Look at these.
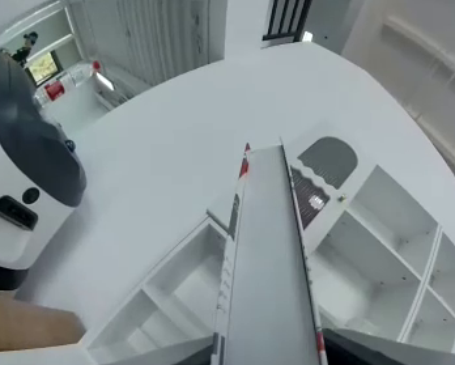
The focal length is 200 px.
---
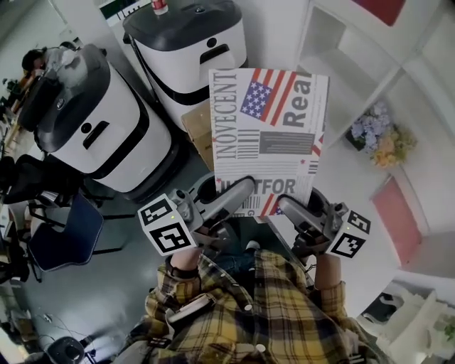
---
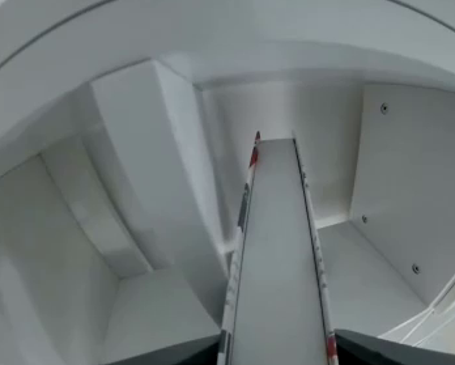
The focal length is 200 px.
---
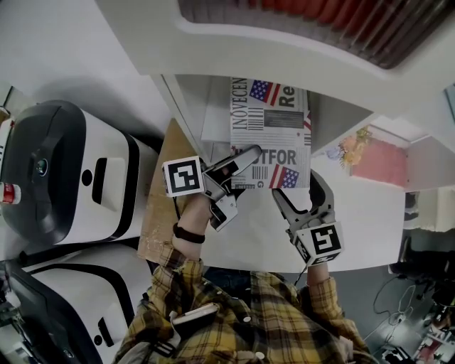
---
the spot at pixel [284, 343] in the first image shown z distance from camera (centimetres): 6.4
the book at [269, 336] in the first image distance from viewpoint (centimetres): 6.8
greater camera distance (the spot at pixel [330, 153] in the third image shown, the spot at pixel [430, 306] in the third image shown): spot at pixel [330, 153] in the third image shown
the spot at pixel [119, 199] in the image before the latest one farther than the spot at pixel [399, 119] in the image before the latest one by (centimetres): 10.9
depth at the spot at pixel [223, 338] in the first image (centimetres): 7.1
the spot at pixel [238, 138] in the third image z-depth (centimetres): 29.0
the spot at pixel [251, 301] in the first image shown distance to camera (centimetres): 8.4
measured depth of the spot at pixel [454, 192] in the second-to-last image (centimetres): 12.1
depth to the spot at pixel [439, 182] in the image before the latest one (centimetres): 13.9
